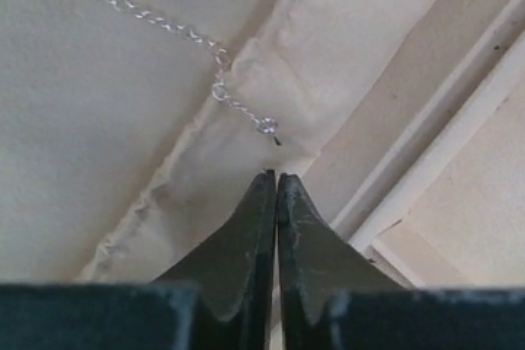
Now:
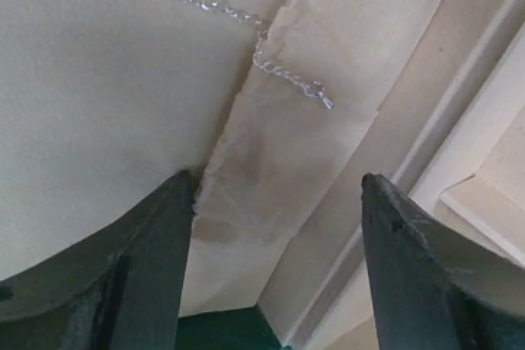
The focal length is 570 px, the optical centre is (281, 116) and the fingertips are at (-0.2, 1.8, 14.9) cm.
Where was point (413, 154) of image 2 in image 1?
[357, 199]
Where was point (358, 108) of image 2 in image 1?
[305, 146]
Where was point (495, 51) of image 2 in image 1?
[450, 104]
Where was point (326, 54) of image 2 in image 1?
[285, 91]
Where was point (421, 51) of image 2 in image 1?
[373, 96]
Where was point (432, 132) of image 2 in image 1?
[379, 179]
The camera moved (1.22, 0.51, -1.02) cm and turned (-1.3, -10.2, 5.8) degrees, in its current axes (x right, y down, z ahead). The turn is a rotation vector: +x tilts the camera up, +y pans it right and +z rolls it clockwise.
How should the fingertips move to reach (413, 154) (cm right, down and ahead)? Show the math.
In image 1: (357, 199)
Lens distortion: small
Without the rotation = (357, 199) rotated by (1.3, 10.2, -5.8) degrees = (471, 175)
Shift in x = 471 - 413 = 58 px
Pixels from centre = 471 - 281 = 190 px
Depth = (focal length * move right - pixels from centre * move ahead) / shift = (570 * 1.22 - 190 * (-1.02)) / 58 = (695.4 - (-193.8)) / 58 = 889.2 / 58 = 15.3 cm
Right of the camera = (x - centre x) * depth / focal length = (413 - 281) * 15.3 / 570 = 3.5 cm
Down from the camera = (y - centre y) * depth / focal length = (154 - 116) * 15.3 / 570 = 1.0 cm
From the fingertips = (right, down, depth) - fingertips = (3.5, 1.0, 15.3) - (-0.2, 1.8, 14.9) = (3.7, -0.8, 0.4) cm
Is that point where the fingertips would close? maybe
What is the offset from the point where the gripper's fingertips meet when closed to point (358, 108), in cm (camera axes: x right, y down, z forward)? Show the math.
In image 1: (305, 146)
Lens distortion: small
Without the rotation = (305, 146) rotated by (1.3, 10.2, -5.8) degrees = (411, 126)
Shift in x = 411 - 358 = 53 px
Pixels from centre = 411 - 281 = 130 px
Depth = (focal length * move right - pixels from centre * move ahead) / shift = (570 * 1.22 - 130 * (-1.02)) / 53 = (695.4 - (-132.6)) / 53 = 828 / 53 = 15.6 cm
Right of the camera = (x - centre x) * depth / focal length = (358 - 281) * 15.6 / 570 = 2.1 cm
Down from the camera = (y - centre y) * depth / focal length = (108 - 116) * 15.6 / 570 = -0.2 cm
From the fingertips = (right, down, depth) - fingertips = (2.1, -0.2, 15.6) - (-0.2, 1.8, 14.9) = (2.3, -2.0, 0.7) cm
Is that point where the fingertips would close? no
